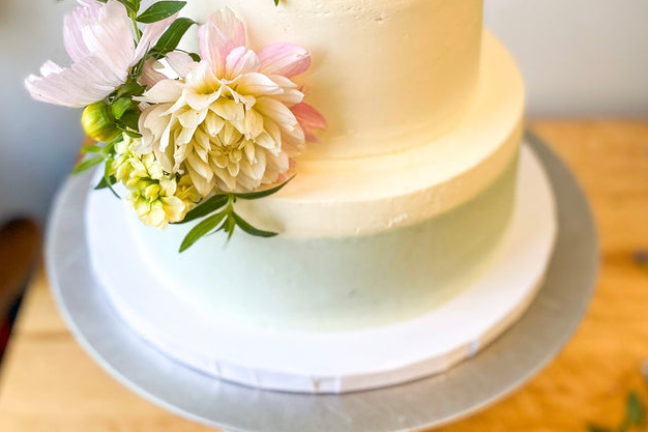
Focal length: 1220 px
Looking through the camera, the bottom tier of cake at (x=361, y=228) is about 63 centimeters away.
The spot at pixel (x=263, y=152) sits 59 centimeters from the camera.
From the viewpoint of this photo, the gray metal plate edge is 65 centimeters away.
